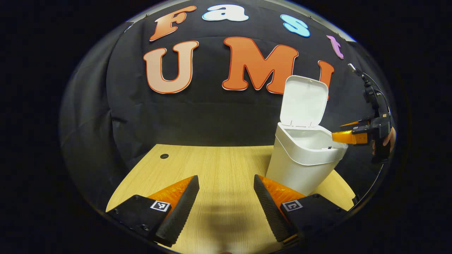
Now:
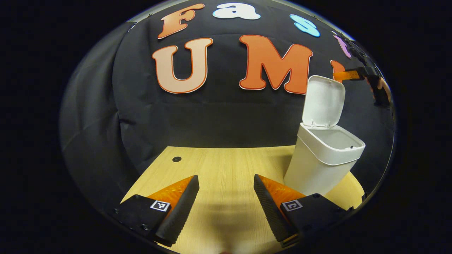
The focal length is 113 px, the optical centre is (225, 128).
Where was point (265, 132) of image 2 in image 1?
[248, 131]
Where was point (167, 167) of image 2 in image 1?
[155, 164]
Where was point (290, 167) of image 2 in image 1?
[269, 167]
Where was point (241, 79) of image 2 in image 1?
[224, 80]
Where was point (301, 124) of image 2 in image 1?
[279, 124]
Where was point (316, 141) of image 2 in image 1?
[290, 141]
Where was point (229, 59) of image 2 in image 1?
[213, 61]
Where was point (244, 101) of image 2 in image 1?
[226, 101]
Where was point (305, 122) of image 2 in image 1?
[283, 122]
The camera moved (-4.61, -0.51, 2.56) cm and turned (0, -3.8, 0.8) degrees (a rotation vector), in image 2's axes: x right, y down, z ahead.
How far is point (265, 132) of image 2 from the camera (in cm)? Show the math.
In image 1: (248, 131)
Lens distortion: small
With the camera's turn undone = (248, 131) rotated by (0, 3.8, -0.8) degrees = (256, 131)
Parallax in x = 256 - 265 = -9 px, too small to triangulate
Depth ≈ 58.8 cm
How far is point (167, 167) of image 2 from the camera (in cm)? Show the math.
In image 1: (155, 164)
Lens distortion: too large to triangulate
Depth ≈ 49.9 cm
